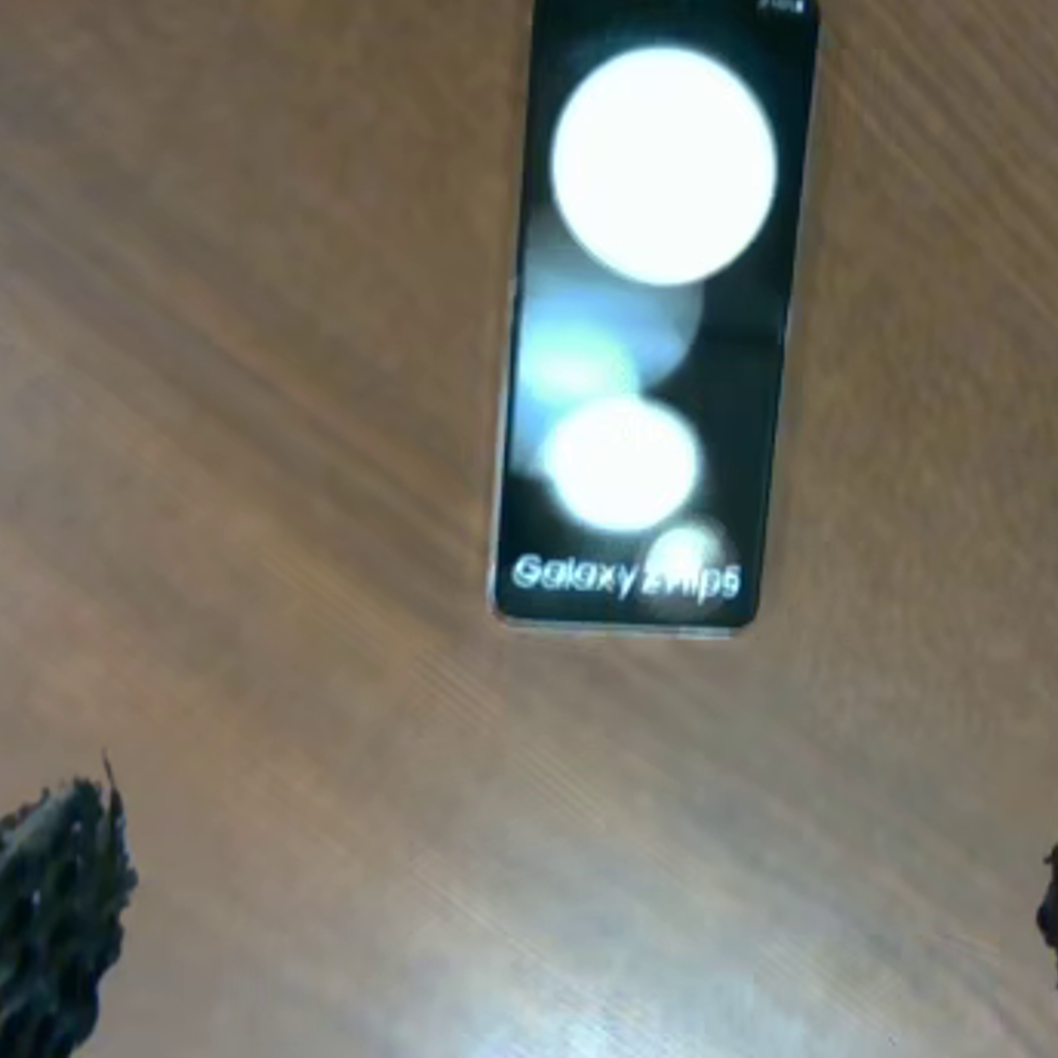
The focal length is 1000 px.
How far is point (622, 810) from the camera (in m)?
0.28
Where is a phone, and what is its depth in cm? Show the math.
Pixel: (672, 44)
Opposite edges: (515, 285), (787, 310)
Apparent size = sqrt((787 - 515)^2 + (310 - 285)^2) = 273 px
True size ≈ 7.0 cm
Distance from the camera = focal length * true size / apparent size = 1000 * 7.0 / 273 = 25.6 cm
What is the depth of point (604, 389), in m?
0.26
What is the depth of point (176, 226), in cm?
24.1
